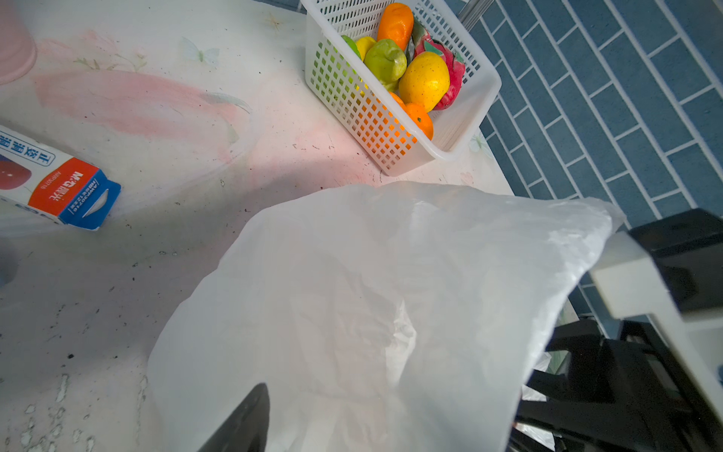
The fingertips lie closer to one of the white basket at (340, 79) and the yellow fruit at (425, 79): the white basket.
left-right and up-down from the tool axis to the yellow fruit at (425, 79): Right by 4.2 inches, up by 4.7 inches.
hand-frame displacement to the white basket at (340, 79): Left by 0.7 inches, up by 4.6 inches, forward by 12.2 inches.
